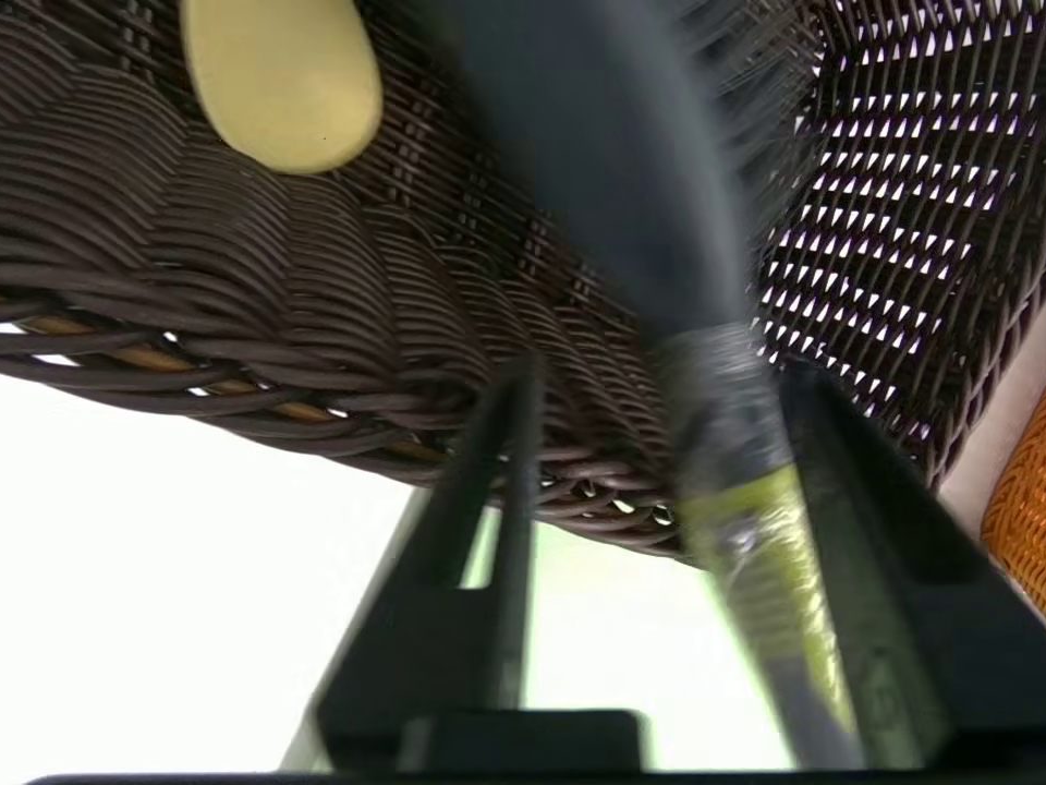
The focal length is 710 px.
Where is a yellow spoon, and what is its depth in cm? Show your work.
Pixel: (282, 67)
Edge pixels: (195, 87), (380, 87)
Size in the image = 380 - 195 = 185 px
Physical size: about 4.0 cm
Depth = focal length * physical size / size in the image = 710 * 4.0 / 185 = 15.4 cm
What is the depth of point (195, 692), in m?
0.209
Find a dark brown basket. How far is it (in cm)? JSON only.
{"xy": [296, 309], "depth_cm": 11.4}
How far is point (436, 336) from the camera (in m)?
0.136
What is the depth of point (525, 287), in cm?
19.9
